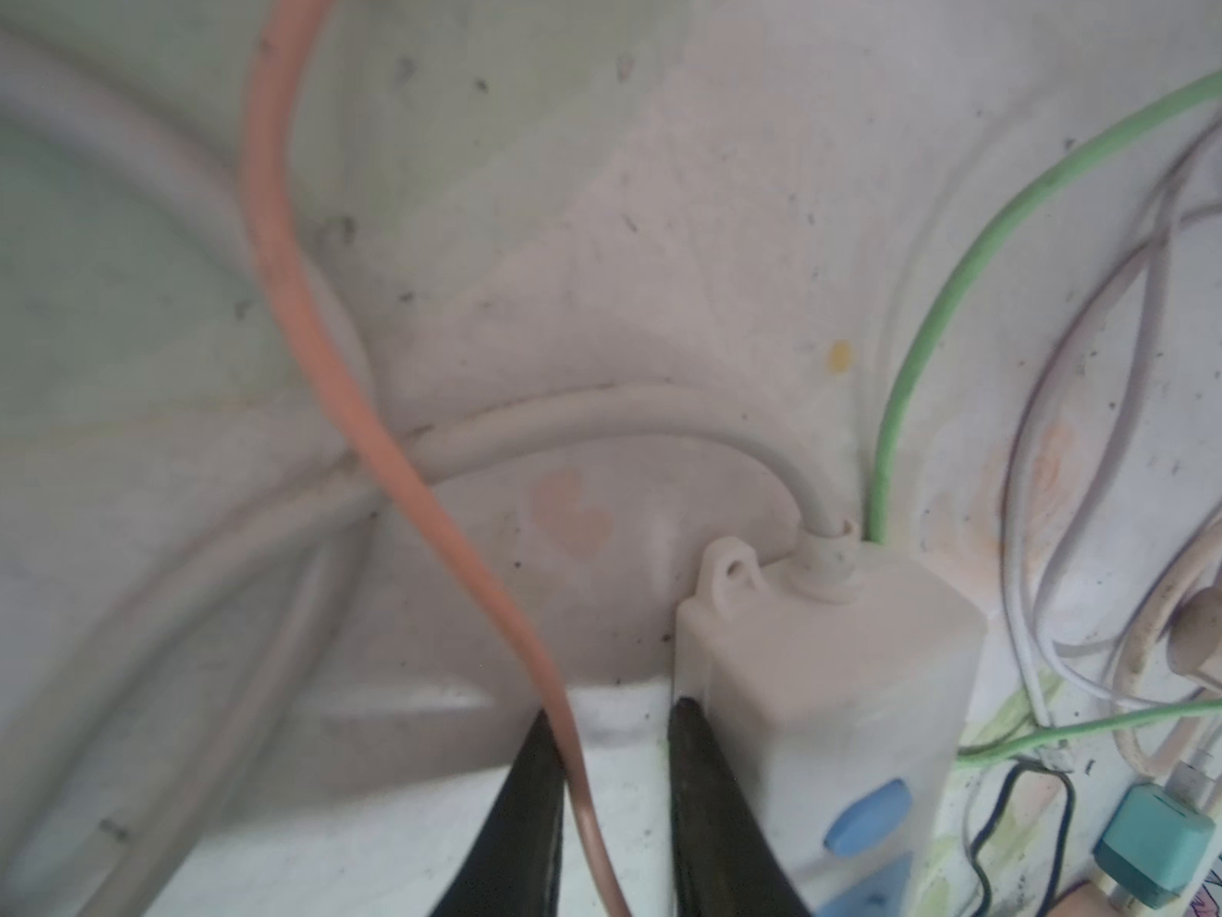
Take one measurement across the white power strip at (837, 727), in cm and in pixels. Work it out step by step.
Actual span ≈ 5.3 cm
Edge pixels: (677, 692), (954, 754)
Span in the image = √((954 - 677)² + (754 - 692)²) = 284 px
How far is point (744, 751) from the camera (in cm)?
8.1
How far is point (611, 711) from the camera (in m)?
0.101
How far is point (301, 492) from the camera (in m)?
0.066
